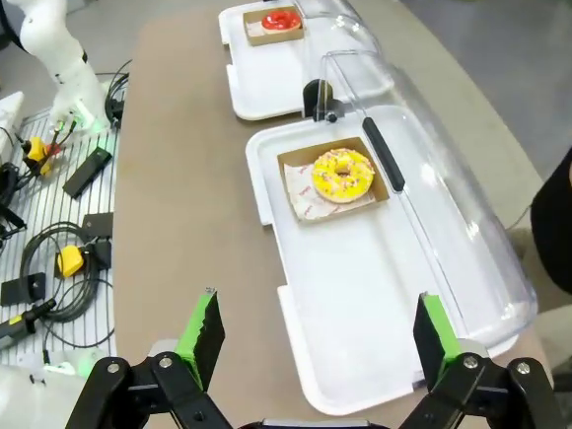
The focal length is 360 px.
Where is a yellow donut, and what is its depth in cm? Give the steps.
Position in the image: (342, 172)
Endpoints: (313, 175), (373, 175)
Size in pixels = 373 - 313 = 60 px
True size ≈ 9.2 cm
Distance = focal length * true size / size in pixels = 360 * 9.2 / 60 = 55.2 cm
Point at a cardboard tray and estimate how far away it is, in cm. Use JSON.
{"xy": [250, 17], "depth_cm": 83.8}
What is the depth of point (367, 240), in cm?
50.3
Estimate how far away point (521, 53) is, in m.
2.214
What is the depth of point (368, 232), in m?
0.509
